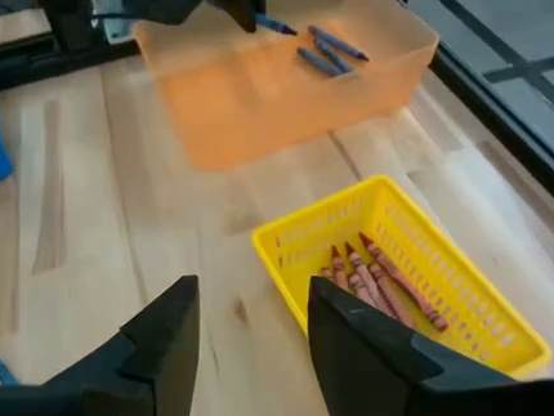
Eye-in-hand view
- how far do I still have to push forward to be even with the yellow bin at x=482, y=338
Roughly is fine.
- About 13 cm along the axis.
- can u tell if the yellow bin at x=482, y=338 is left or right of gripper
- Right!
